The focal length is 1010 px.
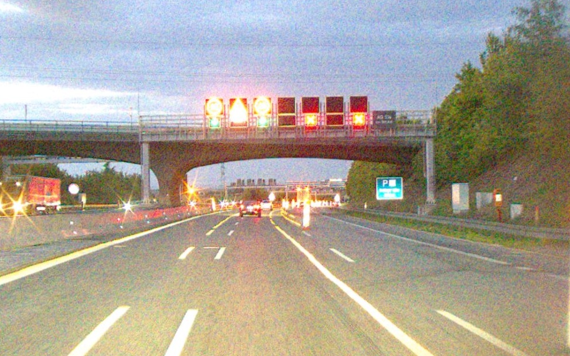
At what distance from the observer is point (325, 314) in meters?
13.5

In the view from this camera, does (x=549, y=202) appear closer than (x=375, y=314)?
No

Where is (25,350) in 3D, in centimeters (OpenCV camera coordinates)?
(-259, 164, 996)

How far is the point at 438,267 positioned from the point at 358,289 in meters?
6.51

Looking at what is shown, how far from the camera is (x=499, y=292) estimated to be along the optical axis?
1700 cm

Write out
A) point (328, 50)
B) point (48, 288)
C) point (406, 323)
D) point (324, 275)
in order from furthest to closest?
point (328, 50) → point (324, 275) → point (48, 288) → point (406, 323)

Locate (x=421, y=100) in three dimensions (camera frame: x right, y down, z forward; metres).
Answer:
(10.25, -5.57, 75.89)

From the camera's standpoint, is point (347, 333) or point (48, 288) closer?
point (347, 333)

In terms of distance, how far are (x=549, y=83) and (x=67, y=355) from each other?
5426cm

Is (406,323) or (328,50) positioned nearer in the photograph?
(406,323)

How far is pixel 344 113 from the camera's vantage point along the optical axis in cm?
7556

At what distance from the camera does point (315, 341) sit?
11.0 m

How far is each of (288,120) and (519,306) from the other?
61376 millimetres

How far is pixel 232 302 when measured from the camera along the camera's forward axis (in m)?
15.1

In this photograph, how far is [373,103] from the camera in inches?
2981

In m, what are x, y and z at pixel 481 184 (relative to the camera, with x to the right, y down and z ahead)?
(14.25, 0.42, 73.68)

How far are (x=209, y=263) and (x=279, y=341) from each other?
1341cm

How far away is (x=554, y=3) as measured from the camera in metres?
73.7

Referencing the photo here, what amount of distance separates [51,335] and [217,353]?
2.38m

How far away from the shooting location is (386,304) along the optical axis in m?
14.9

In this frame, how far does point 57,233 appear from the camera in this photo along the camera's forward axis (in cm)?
3267

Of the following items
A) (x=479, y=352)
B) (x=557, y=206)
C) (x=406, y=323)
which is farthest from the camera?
(x=557, y=206)

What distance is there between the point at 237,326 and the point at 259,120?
63.4 m
